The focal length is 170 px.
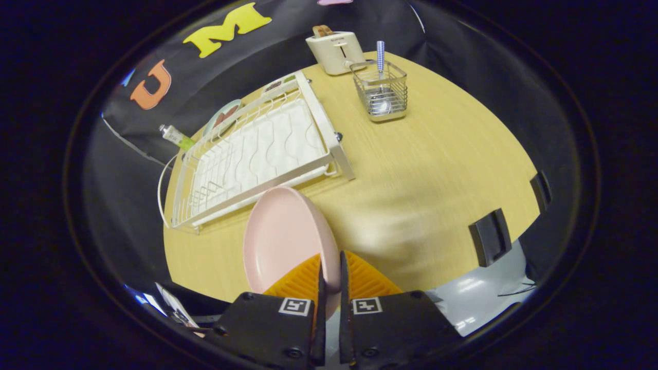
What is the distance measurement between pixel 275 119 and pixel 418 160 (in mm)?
321

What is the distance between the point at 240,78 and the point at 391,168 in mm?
770

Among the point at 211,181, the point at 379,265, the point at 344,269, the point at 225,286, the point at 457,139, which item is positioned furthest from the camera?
the point at 211,181

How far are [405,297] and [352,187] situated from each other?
7.11 inches

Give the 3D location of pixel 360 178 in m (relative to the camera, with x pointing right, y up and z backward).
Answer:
(0.038, 0.018, -0.230)

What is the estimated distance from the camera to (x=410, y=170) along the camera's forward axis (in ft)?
0.693

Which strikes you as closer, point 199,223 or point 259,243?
point 259,243

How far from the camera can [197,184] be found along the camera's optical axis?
36.3 centimetres

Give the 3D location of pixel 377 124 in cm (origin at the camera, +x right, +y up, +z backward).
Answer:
(7.5, 12.8, -25.9)

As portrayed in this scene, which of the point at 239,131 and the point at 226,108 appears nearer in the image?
the point at 239,131

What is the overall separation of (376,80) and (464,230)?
25.6cm

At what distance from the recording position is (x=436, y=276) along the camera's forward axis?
0.474ft

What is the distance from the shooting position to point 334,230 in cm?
21.1

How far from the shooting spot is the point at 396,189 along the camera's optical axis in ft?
0.684

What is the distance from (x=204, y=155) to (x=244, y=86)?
435 mm

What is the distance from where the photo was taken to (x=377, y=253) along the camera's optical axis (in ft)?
0.598

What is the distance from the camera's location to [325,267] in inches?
4.07

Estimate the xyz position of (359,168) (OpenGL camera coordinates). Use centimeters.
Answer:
(3.7, 3.4, -23.7)

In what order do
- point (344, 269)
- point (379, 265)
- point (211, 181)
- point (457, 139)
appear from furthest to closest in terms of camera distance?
point (211, 181) > point (457, 139) > point (379, 265) > point (344, 269)

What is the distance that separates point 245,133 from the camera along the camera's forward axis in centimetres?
35.9

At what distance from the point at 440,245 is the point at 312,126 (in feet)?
1.001

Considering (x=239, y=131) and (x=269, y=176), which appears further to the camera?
(x=239, y=131)

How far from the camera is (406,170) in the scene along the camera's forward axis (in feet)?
0.701
